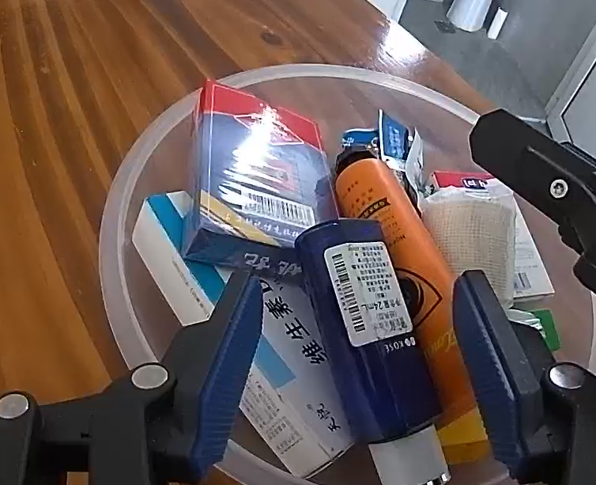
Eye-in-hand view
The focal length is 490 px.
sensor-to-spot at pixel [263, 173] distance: 18 cm
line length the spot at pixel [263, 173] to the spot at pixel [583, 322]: 16 cm
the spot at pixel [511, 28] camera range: 190 cm
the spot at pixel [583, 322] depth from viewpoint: 20 cm
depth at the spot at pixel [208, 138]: 18 cm
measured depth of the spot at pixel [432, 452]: 13 cm
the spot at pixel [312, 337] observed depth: 16 cm
